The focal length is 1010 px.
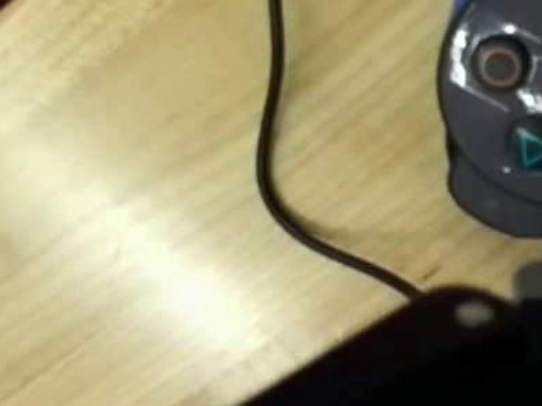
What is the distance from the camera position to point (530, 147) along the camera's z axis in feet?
0.58

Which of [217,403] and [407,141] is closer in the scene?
[407,141]

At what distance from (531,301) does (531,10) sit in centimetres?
5.8

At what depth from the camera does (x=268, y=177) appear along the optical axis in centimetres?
25.1

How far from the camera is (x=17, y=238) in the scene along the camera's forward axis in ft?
0.91

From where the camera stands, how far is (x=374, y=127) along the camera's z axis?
239 millimetres

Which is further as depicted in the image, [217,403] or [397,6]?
[217,403]

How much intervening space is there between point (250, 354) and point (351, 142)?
0.208 ft

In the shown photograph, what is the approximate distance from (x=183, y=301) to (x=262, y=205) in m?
0.04

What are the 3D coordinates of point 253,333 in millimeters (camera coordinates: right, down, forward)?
(-4, 33, 265)

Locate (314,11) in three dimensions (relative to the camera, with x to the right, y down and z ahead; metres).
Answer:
(0.010, -0.045, 0.235)

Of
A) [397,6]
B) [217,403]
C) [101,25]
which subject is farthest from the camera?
[217,403]

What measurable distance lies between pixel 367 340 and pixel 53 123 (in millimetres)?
166

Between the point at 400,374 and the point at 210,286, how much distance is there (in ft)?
0.53

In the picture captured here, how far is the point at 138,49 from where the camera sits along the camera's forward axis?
0.823 ft

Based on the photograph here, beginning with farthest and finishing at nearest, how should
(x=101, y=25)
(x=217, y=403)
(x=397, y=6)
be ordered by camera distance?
1. (x=217, y=403)
2. (x=101, y=25)
3. (x=397, y=6)

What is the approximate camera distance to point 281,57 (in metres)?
0.24

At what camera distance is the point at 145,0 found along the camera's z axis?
0.25m

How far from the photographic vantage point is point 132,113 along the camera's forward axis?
0.26 m

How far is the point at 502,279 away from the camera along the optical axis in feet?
0.79

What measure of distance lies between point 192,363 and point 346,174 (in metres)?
0.07

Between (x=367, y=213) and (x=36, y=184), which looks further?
(x=36, y=184)

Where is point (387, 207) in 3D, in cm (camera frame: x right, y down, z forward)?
(2.8, 0.1, 24.4)
